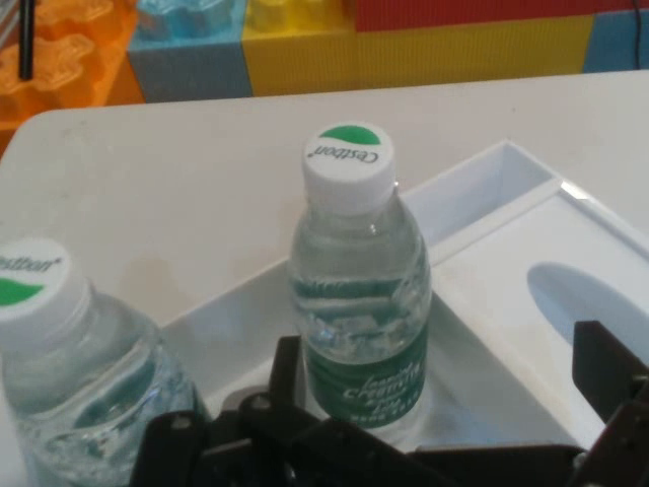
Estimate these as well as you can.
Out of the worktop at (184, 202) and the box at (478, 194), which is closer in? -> The closer one is the box.
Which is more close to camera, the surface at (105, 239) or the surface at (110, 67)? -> The surface at (105, 239) is the nearer one.
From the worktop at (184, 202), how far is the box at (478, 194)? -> Around 220 mm.
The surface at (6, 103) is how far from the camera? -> Somewhere near 714 mm.
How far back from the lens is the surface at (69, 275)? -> Somewhere near 181 mm.
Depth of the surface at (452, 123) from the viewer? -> 507 mm, roughly.
